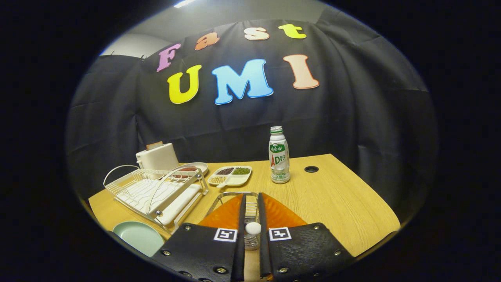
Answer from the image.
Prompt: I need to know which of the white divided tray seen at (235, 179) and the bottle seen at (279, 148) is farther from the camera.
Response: the white divided tray

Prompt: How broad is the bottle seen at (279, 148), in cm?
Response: approx. 5.8 centimeters

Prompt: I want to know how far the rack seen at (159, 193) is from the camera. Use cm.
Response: approx. 32.4 centimeters

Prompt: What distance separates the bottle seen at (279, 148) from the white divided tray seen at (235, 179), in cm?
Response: approx. 19.8 centimeters

